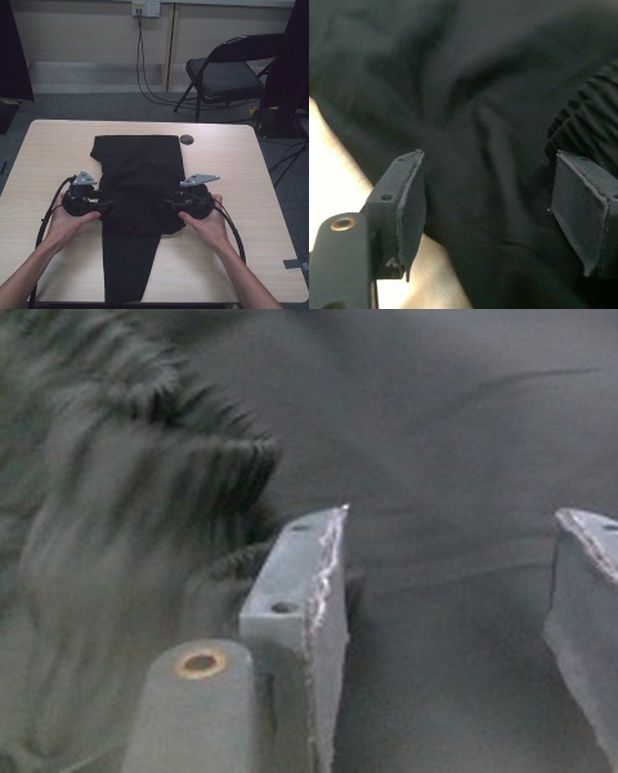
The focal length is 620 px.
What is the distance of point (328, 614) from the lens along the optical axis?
82 mm

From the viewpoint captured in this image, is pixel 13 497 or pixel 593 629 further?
pixel 13 497

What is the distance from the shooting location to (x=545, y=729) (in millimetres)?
116

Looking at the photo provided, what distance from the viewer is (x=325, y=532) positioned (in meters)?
0.094

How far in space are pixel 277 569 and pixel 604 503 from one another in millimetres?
105

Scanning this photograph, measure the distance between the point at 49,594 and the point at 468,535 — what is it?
0.094 meters

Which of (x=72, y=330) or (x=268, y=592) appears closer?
(x=268, y=592)

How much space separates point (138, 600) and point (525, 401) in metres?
0.112

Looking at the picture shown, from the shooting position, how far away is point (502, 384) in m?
0.168

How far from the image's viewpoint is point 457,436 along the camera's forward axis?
16.7cm

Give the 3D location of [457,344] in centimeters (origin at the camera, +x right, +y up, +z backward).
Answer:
(4.4, 5.8, -17.6)

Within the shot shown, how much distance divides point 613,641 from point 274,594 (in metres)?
0.043

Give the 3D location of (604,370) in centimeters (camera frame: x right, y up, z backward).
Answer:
(8.3, 4.8, -16.3)

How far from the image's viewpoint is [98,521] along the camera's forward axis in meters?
0.130

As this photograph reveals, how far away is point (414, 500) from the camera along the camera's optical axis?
0.161 metres

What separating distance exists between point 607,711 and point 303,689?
3.9cm

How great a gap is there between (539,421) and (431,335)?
0.141 ft

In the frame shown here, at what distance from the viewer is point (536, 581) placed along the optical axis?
142 mm

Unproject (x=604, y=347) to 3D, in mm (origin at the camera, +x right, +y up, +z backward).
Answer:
(85, 56, -167)

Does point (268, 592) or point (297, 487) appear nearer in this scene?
point (268, 592)

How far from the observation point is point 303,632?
0.073 m
